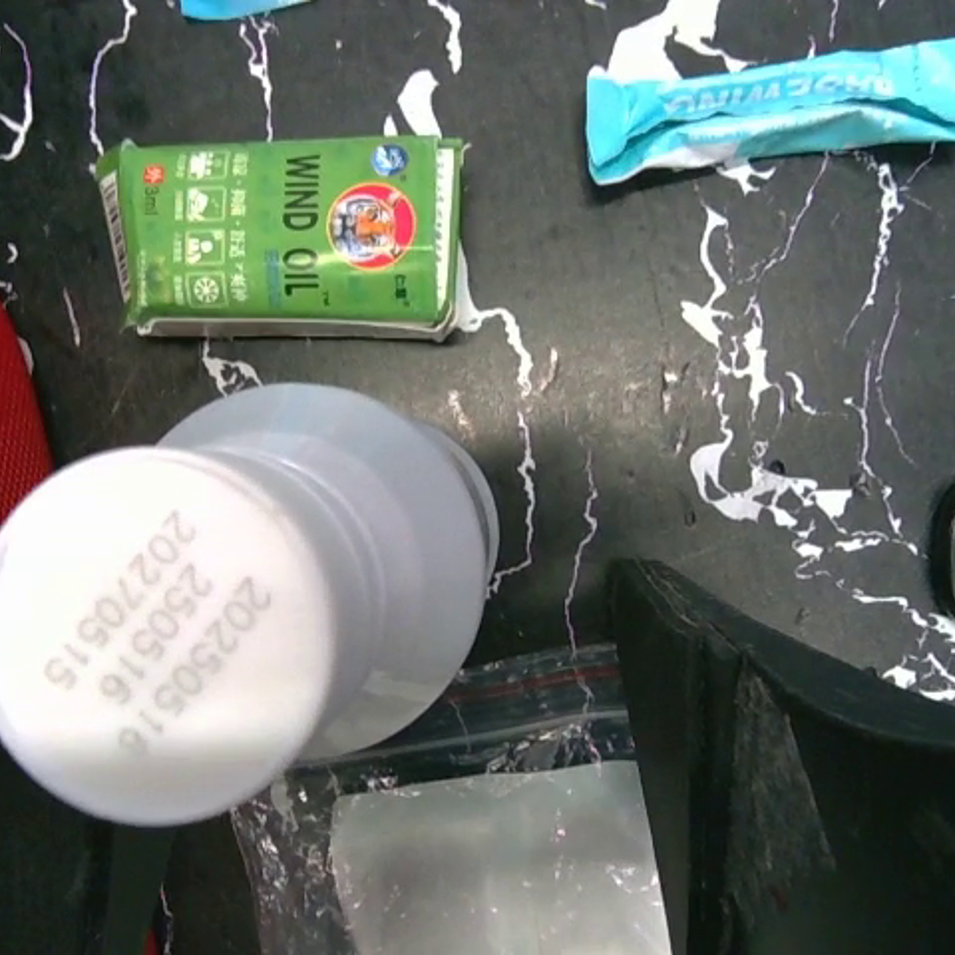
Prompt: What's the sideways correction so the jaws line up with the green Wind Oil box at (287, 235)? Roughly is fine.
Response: 2 cm to the left

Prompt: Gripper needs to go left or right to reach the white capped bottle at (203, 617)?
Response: left

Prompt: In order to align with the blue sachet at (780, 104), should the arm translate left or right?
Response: right

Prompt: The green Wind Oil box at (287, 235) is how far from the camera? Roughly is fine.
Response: ~13 cm

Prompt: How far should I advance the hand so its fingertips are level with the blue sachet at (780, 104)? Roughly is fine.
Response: ~6 cm

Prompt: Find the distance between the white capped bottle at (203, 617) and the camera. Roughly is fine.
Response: ~6 cm

